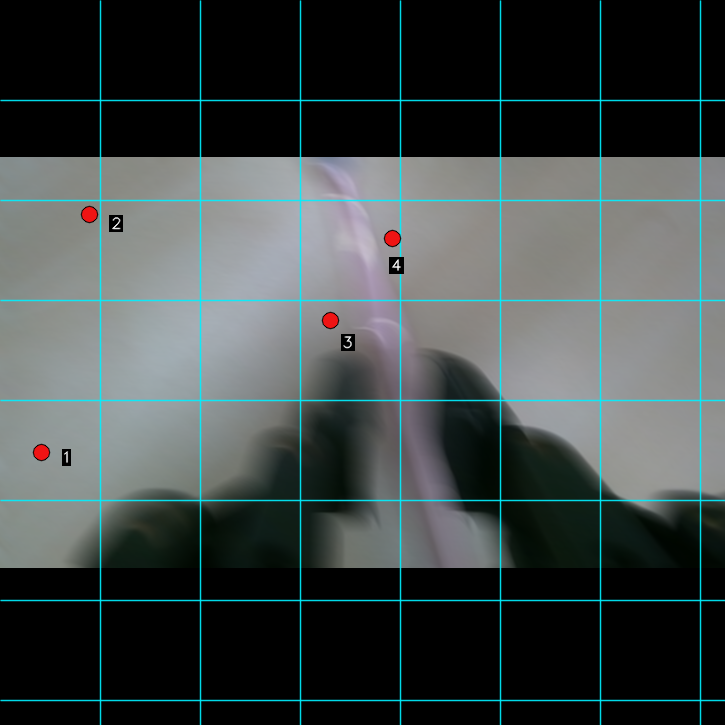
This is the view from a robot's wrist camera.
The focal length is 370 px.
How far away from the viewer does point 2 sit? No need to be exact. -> 108 mm
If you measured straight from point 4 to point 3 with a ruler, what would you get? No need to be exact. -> 35 mm
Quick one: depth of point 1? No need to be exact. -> 108 mm
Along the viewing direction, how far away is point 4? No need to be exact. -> 125 mm
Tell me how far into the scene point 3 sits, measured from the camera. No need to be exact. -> 122 mm
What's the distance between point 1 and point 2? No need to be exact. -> 71 mm
